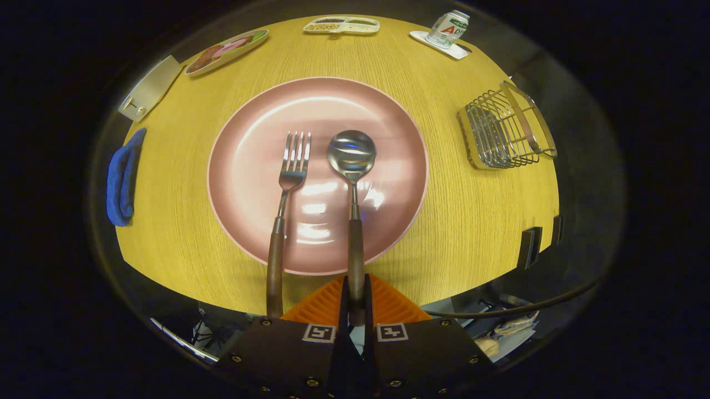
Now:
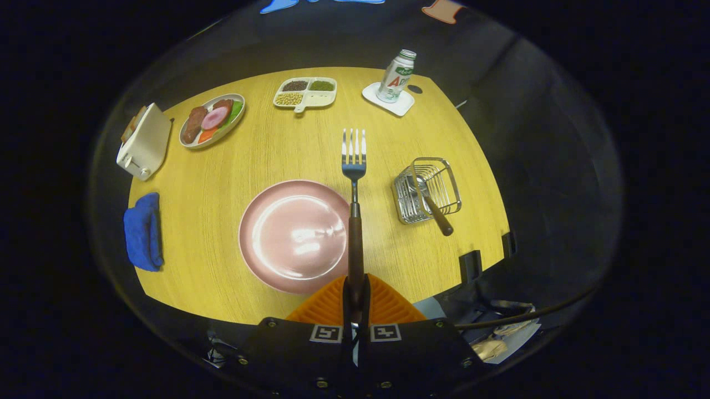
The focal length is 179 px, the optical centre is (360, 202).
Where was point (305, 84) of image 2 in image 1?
[341, 20]
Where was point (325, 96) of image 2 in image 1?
[366, 28]
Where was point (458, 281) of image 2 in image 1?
[515, 263]
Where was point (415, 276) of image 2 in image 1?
[478, 251]
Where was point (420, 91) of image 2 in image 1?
[470, 51]
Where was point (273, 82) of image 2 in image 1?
[304, 20]
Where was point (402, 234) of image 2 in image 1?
[472, 182]
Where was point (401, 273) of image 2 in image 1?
[464, 244]
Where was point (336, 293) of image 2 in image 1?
on the gripper
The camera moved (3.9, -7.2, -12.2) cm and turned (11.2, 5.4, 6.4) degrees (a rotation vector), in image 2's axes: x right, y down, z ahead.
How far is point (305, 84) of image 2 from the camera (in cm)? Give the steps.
Match in image 1: (341, 20)
Lens distortion: too large to triangulate
Estimated depth ≈ 37.3 cm
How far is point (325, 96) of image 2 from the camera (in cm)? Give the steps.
Match in image 1: (366, 28)
Lens distortion: too large to triangulate
Estimated depth ≈ 37.6 cm
